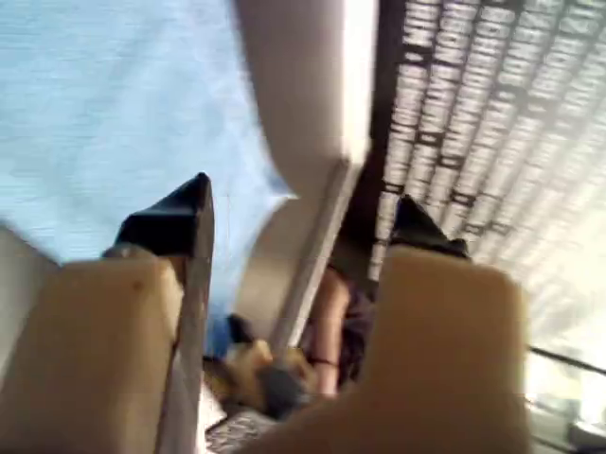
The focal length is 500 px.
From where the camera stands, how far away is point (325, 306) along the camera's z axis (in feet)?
4.039

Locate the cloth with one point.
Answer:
(94,114)
